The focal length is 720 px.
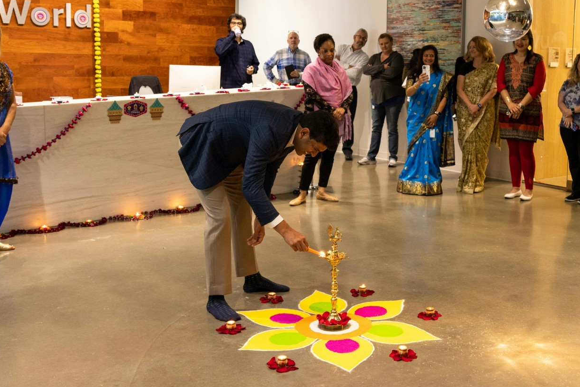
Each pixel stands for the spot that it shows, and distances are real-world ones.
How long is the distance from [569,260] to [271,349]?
2.52 meters

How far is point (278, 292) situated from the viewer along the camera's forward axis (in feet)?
14.4

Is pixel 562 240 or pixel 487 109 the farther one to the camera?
pixel 487 109

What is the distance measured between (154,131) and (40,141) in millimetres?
984

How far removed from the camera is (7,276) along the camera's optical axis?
4677 mm

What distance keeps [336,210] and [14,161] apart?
2742 mm

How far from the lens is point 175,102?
6.32m

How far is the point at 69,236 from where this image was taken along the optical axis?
566 centimetres

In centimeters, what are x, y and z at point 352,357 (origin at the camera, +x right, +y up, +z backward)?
(29, -78, -346)

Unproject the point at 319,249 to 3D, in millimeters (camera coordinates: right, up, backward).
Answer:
(216, -402, -5236)

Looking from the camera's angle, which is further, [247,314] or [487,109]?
[487,109]

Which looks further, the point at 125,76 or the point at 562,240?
the point at 125,76

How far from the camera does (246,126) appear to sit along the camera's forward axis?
11.9 ft

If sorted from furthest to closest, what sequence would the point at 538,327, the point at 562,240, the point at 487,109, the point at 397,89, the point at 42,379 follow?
the point at 397,89 → the point at 487,109 → the point at 562,240 → the point at 538,327 → the point at 42,379

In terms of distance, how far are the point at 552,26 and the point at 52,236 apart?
5377 mm

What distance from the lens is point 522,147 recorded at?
23.4 ft

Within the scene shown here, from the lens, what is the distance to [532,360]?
3411 mm

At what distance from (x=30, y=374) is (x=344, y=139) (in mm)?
4830

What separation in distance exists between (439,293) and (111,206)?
3.01 meters

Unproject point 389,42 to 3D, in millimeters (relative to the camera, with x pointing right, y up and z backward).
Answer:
(1231, 1863, -8906)

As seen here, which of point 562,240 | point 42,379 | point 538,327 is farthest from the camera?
point 562,240

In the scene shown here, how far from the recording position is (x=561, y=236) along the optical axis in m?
5.69

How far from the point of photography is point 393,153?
915 cm
